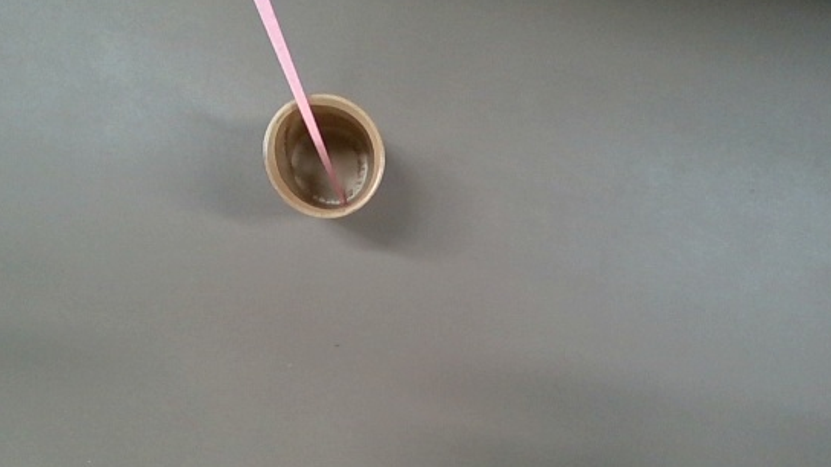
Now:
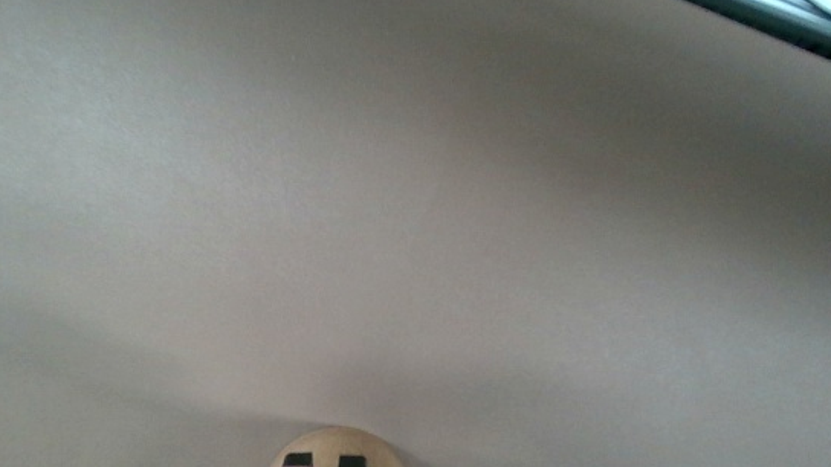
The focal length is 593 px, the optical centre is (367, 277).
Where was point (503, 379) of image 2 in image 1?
[423, 82]
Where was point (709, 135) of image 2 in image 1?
out of view
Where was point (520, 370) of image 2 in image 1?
[433, 75]
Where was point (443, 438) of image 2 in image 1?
[390, 123]
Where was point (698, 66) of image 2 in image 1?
out of view
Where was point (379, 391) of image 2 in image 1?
[348, 97]
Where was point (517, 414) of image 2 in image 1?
[434, 104]
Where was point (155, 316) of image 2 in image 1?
[209, 66]
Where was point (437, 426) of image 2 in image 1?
[386, 116]
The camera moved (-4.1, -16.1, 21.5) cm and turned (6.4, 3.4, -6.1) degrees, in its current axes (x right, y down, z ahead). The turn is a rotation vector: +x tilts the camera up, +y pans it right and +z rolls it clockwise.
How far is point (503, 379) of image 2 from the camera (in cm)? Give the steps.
Same point in image 1: (423, 82)
Lens distortion: small
With the camera's turn undone = (423, 82) rotated by (-6.4, -3.4, 6.1) degrees = (403, 159)
Shift in y = 159 - 379 = -220 px
Pixels from centre = 159 - 277 = -118 px
Depth = (focal length × move down - pixels from centre × move ahead) / shift = (593 × (-16.1) - (-118) × 21.5) / (-220) = (-9547.3 - (-2537)) / (-220) = -7010.3 / (-220) = 31.9 cm
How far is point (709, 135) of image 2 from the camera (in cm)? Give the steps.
Same point in image 1: out of view, so can't triangulate
Depth by eye ≈ 32.0 cm
